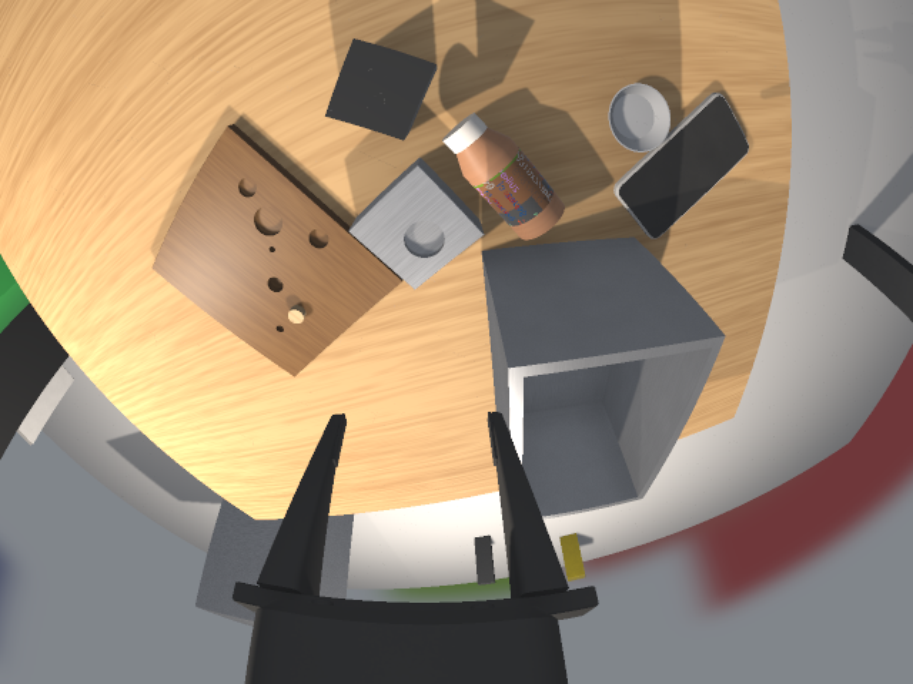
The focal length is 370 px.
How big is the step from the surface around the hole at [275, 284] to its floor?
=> about 8mm
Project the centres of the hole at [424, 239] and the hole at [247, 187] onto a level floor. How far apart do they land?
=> about 152mm
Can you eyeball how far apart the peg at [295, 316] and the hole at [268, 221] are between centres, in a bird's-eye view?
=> about 93mm
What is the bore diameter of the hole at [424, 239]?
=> about 30mm
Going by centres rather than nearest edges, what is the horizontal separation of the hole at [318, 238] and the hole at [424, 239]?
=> about 89mm
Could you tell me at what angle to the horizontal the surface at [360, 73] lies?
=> about 0 degrees
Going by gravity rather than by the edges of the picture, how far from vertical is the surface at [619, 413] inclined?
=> about 0 degrees
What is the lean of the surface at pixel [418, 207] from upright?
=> about 90 degrees
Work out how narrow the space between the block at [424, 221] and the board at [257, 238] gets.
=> about 10mm
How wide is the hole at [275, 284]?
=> about 16mm
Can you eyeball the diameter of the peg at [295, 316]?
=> about 16mm
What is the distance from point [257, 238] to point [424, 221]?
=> about 146mm
